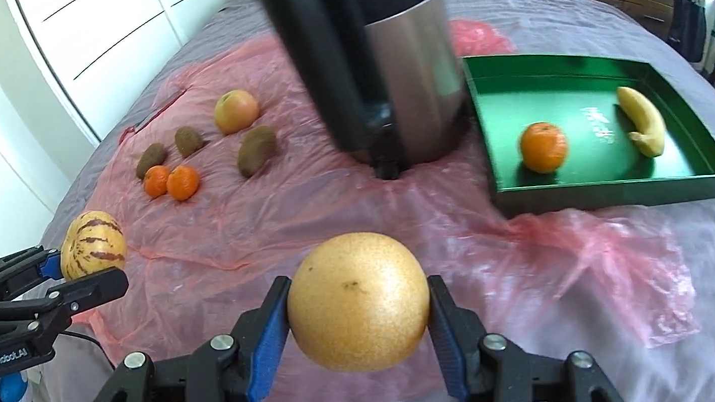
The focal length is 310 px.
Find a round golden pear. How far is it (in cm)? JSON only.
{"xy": [358, 321], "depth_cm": 8.6}
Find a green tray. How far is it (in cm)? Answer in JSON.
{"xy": [613, 182], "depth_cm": 17.1}
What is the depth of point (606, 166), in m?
0.22
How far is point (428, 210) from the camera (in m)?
0.23
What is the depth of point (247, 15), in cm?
96.3
